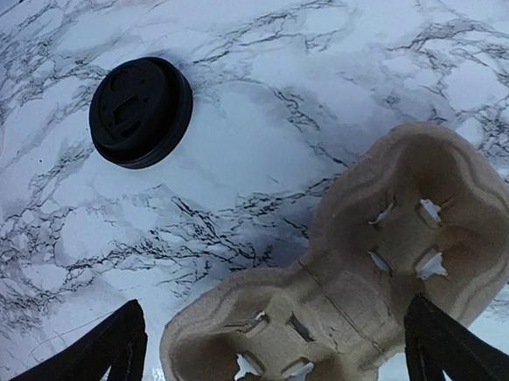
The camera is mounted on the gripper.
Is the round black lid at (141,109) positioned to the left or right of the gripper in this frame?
Left, I think.
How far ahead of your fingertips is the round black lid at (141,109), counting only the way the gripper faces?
Roughly 5.2 in.
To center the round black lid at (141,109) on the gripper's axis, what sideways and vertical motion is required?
Move the gripper 3.6 in to the left and 1.5 in up.
